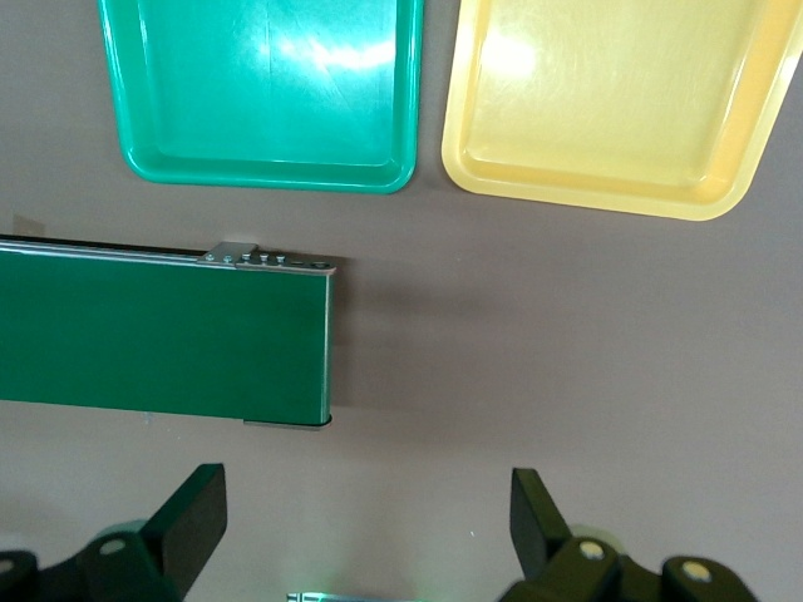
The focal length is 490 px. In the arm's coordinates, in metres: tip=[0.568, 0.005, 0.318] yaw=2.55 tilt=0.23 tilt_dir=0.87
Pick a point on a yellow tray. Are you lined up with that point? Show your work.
Yellow tray: at (617, 105)
Where the gripper would land: (398, 252)
Error right in the picture: about 0.189 m
Error up in the picture: about 0.128 m
Picture right, in the arm's axes = (cos(yaw), sin(yaw)) = (cos(2.55), sin(2.55)) = (-0.830, 0.558)
Picture up, in the arm's axes = (-sin(yaw), cos(yaw)) = (-0.558, -0.830)
Move = error right * picture right + error up * picture up = 0.189 * (-0.830, 0.558) + 0.128 * (-0.558, -0.830) = (-0.228, -0.001) m
Target = tip + move = (0.568, 0.005) + (-0.228, -0.001) = (0.340, 0.004) m
Distance to move = sqrt((-0.228)^2 + (-0.001)^2) = 0.228 m
Lined up (within 0.02 m)? 0.228 >= 0.02, so no
